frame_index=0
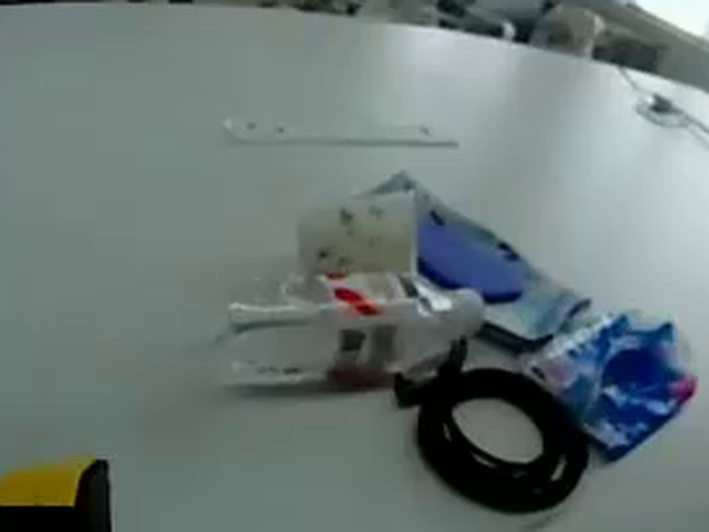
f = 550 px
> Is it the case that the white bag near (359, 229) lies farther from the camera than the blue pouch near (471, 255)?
No
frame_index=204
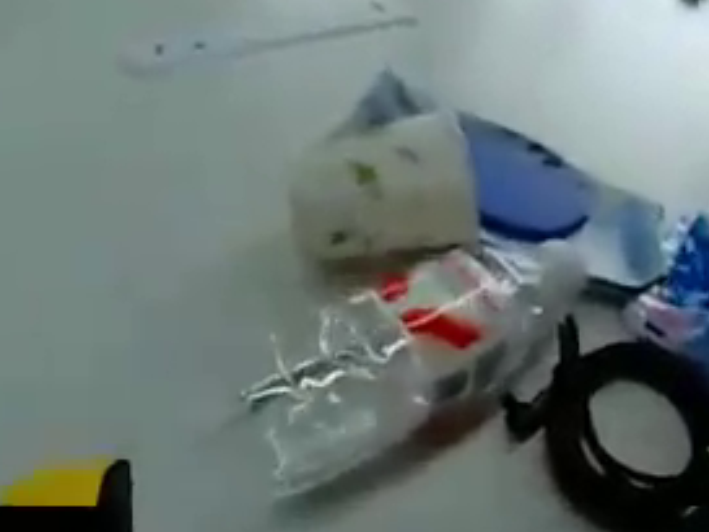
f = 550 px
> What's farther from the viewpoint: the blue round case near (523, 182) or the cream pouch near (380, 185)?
It would be the blue round case.
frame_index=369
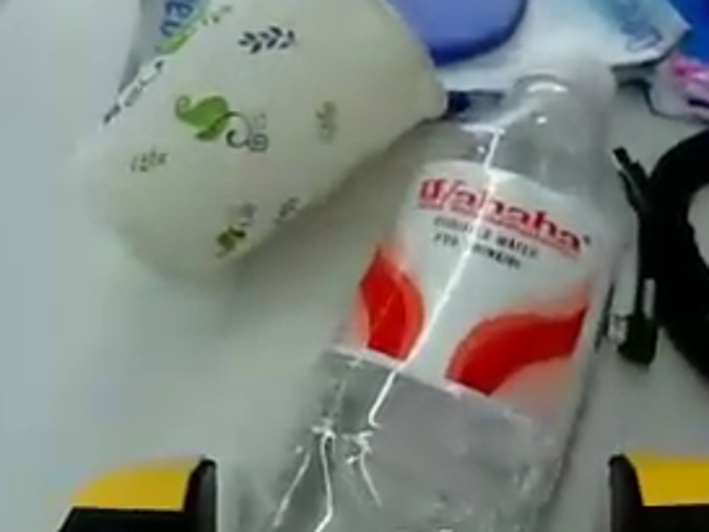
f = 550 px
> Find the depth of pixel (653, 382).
That's 14.4 cm.
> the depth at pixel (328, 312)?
Close to 16.0 cm.
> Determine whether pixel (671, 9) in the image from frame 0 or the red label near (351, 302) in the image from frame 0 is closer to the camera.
I'd say the red label near (351, 302) in the image from frame 0.
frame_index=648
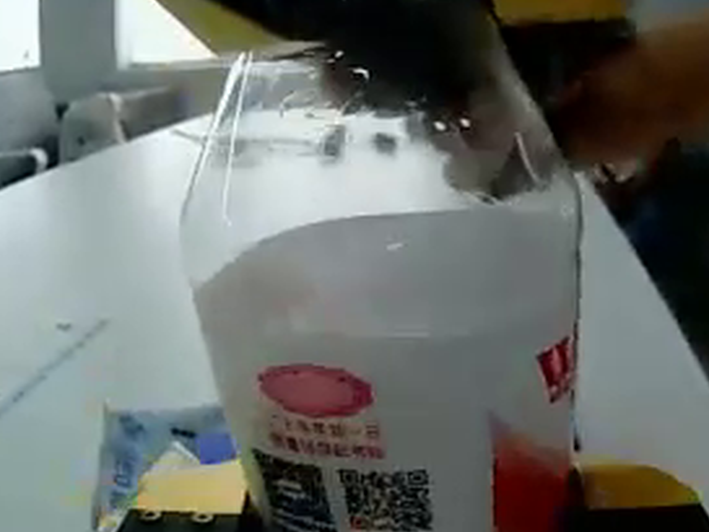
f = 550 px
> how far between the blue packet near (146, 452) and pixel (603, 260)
About 56.4 cm, straight-line.
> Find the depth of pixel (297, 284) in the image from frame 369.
The camera is 16.4 cm from pixel (297, 284) in the image from frame 369.
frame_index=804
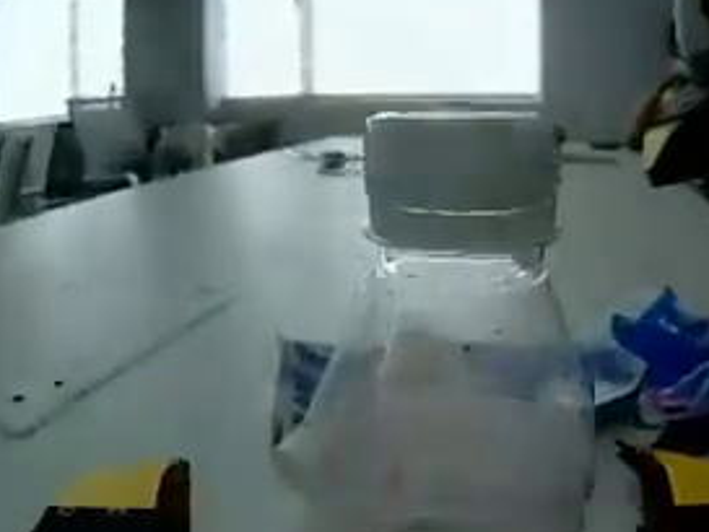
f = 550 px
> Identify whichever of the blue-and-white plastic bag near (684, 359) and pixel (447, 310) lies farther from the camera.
Probably the blue-and-white plastic bag near (684, 359).
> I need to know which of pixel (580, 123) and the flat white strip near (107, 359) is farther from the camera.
It's pixel (580, 123).
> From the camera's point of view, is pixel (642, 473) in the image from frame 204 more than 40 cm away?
No
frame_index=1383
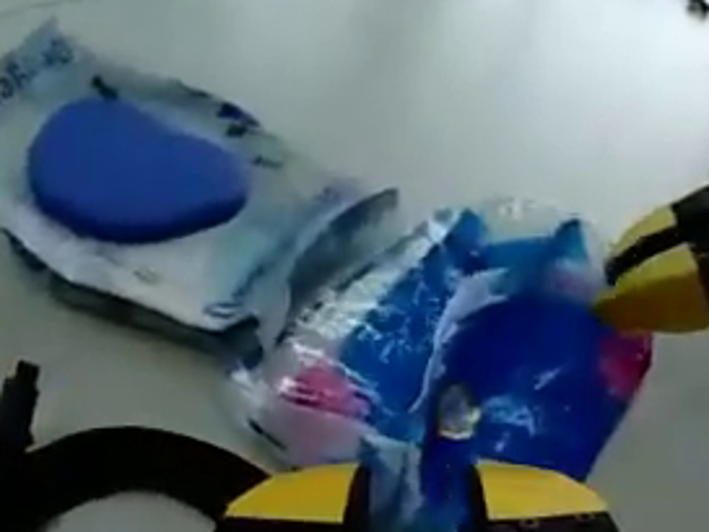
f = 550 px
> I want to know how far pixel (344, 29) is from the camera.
The depth is 37.2 cm.
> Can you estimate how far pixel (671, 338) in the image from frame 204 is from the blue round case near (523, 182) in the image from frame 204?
Straight line: 13.4 cm.
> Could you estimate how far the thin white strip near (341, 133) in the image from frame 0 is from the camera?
63.8 cm, roughly.
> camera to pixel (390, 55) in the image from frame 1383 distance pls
35.5 cm from the camera.
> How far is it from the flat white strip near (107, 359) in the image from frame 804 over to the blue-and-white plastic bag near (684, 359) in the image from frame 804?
Just about 40.1 cm.
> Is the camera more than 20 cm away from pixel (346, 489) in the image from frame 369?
No
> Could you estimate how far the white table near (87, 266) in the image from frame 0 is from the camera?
Roughly 37.3 cm.
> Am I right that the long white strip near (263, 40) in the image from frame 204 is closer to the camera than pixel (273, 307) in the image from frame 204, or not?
No
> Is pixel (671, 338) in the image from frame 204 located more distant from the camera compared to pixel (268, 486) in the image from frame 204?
Yes
